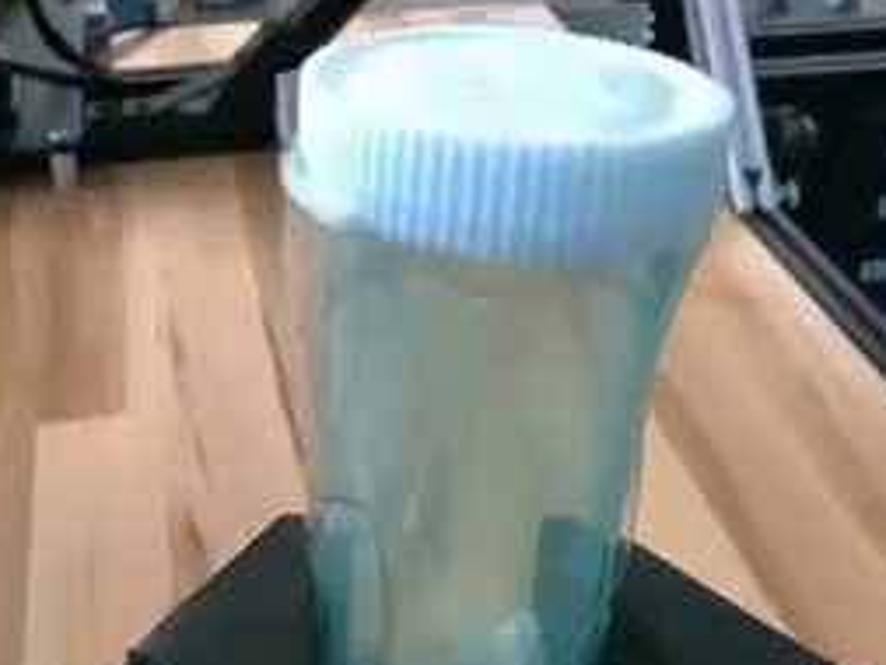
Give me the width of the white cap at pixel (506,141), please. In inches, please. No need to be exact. 1 inch.
